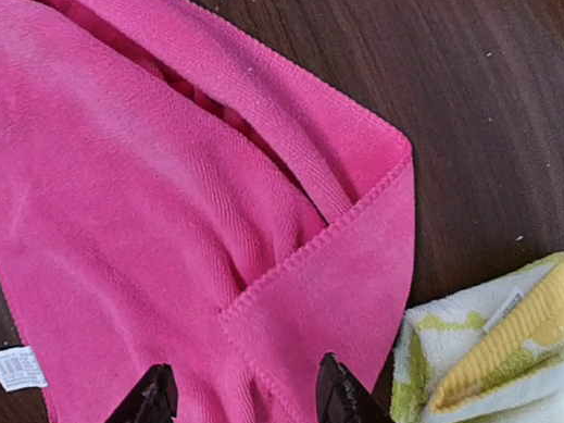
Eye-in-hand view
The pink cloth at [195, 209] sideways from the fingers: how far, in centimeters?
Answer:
left by 2.2 centimeters
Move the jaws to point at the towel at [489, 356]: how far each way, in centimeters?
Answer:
right by 11.0 centimeters and down by 3.5 centimeters
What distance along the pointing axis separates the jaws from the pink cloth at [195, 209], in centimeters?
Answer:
approximately 7.9 centimeters
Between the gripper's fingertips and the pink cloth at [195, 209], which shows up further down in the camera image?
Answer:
the gripper's fingertips
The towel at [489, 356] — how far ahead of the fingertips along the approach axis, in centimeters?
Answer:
approximately 2.4 centimeters
